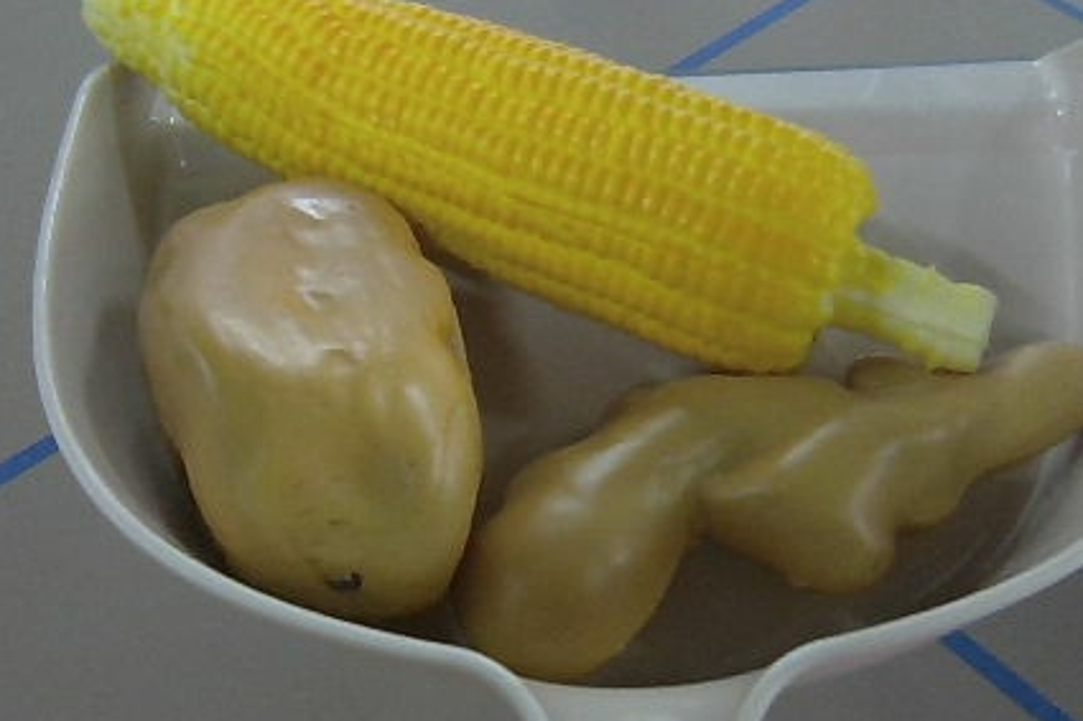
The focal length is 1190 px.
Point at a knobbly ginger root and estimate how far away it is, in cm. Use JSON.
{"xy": [803, 470], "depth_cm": 19.7}
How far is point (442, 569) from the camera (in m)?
0.192
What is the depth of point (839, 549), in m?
0.196
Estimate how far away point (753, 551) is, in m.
0.202
